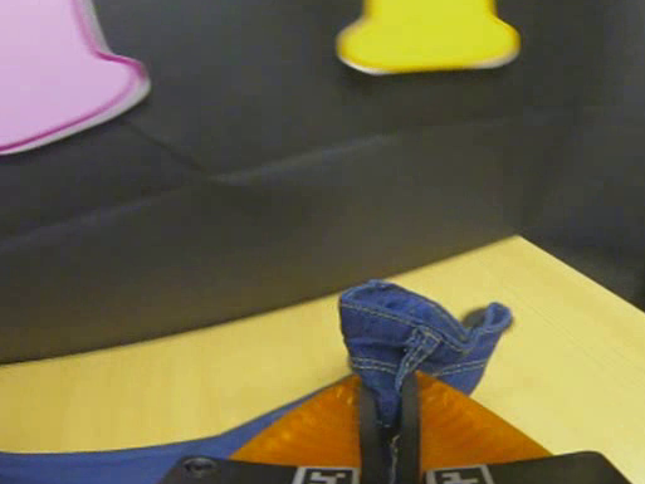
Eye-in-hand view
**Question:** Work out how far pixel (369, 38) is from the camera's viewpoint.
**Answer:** About 26.5 centimeters.

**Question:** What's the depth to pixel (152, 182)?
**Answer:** About 30.4 centimeters.

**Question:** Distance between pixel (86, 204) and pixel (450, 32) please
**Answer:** About 34.1 centimeters.

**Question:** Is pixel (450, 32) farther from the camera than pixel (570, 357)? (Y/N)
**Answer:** N.

